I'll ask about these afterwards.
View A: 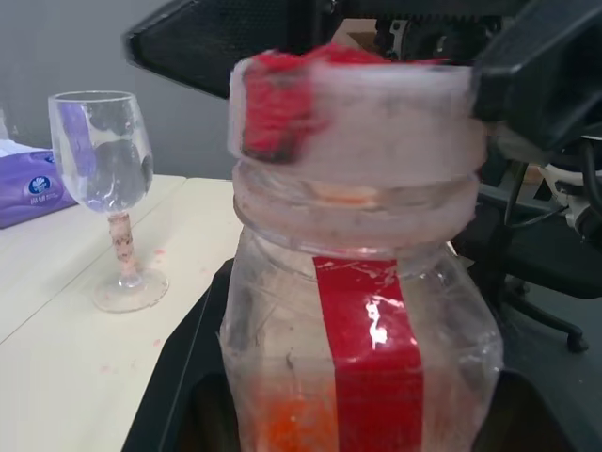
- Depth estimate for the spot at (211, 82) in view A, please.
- 8.8 centimeters
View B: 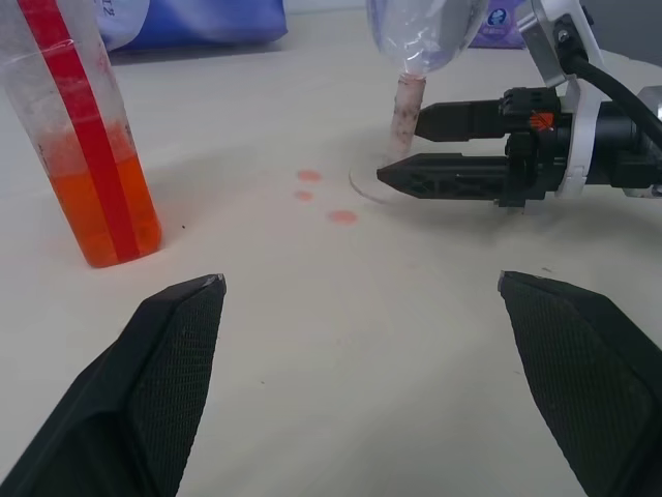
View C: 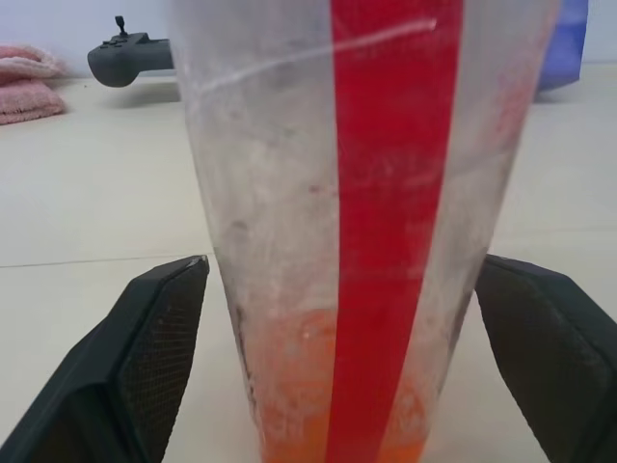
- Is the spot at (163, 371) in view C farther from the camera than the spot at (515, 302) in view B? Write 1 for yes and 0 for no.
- 0
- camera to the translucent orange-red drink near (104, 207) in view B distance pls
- 20.6 centimeters
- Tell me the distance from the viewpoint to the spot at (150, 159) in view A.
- 32.1 centimeters
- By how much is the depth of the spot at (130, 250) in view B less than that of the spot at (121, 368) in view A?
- 5.4 centimeters
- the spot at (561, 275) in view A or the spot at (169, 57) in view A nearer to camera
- The spot at (169, 57) in view A
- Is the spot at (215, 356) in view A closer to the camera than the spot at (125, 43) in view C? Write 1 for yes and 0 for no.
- 1
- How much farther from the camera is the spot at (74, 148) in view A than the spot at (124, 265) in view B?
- 3.7 centimeters
